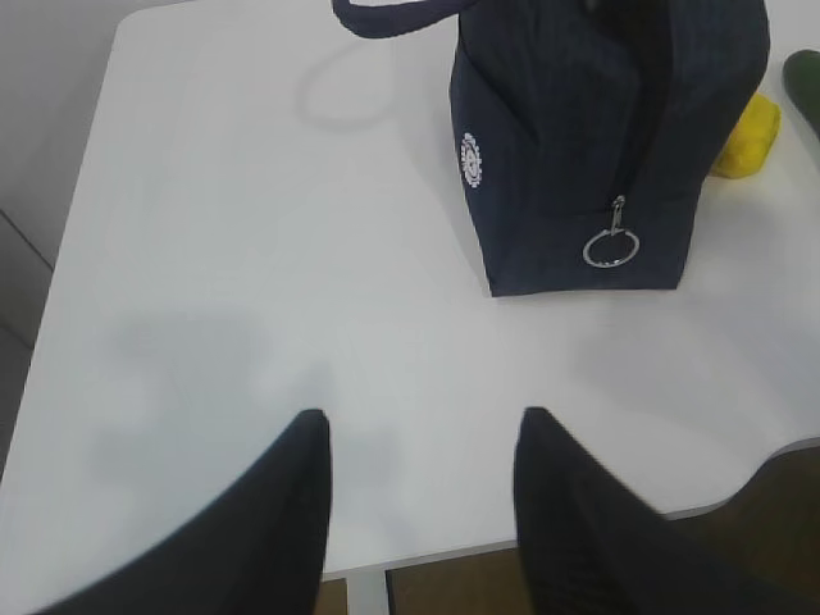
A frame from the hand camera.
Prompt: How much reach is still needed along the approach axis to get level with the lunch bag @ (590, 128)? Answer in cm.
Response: Around 21.0 cm to go.

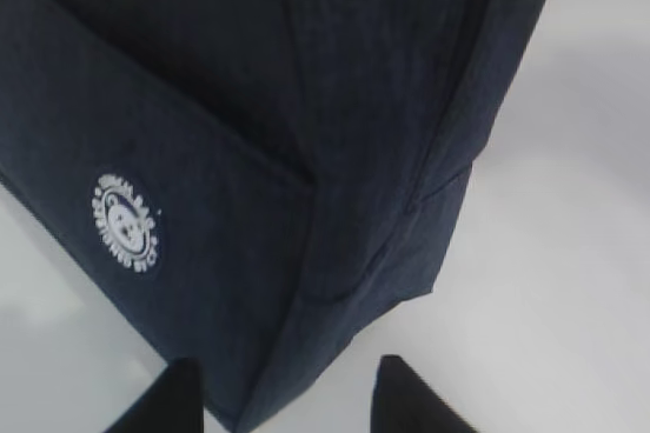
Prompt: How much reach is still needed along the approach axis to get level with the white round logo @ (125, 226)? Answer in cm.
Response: Around 6.8 cm to go.

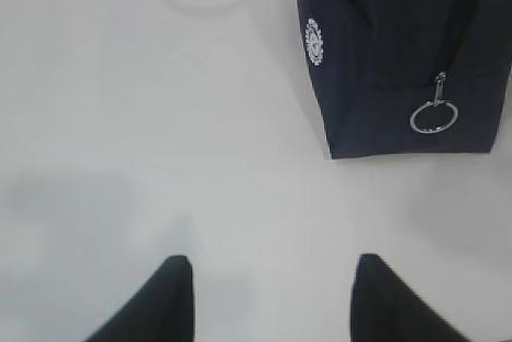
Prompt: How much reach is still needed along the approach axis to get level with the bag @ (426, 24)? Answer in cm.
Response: Around 21.0 cm to go.

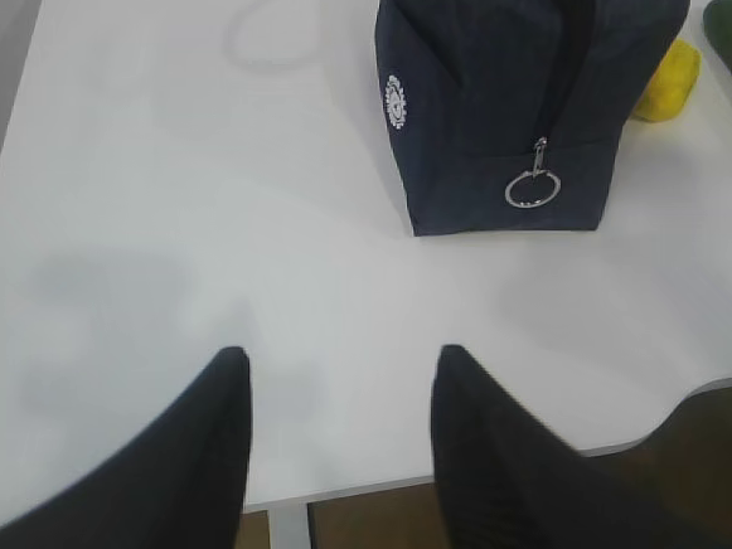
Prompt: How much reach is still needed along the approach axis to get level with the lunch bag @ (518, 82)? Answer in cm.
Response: Around 21.1 cm to go.

